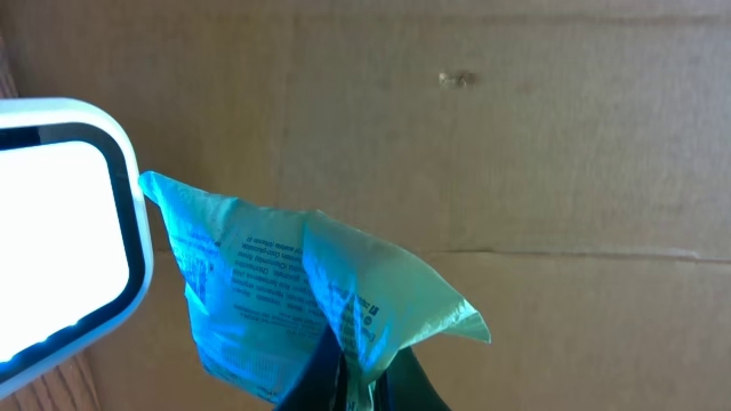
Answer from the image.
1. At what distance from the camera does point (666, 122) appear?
From where the picture was taken, point (666, 122) is about 195 millimetres away.
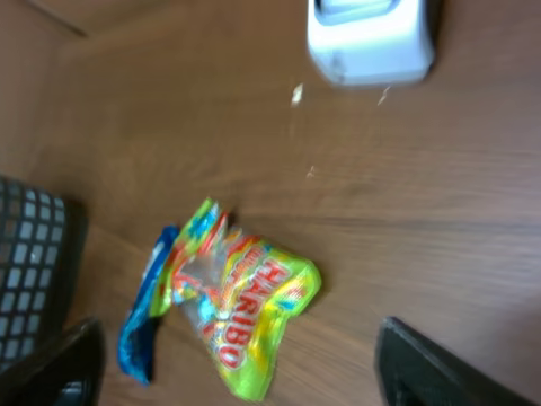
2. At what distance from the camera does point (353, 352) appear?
From where the picture was taken, point (353, 352) is about 290 millimetres away.
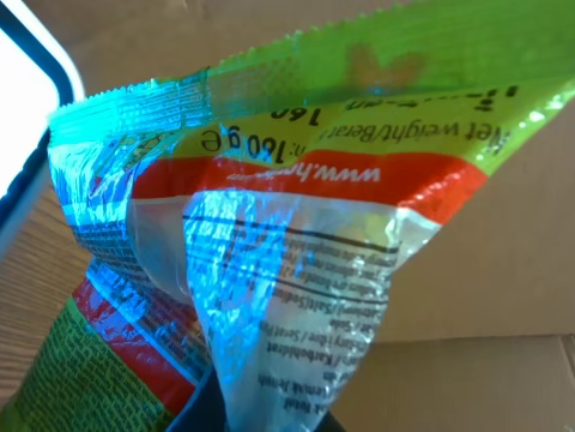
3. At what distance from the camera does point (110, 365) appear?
From where the picture was taken, point (110, 365) is about 96 millimetres away.
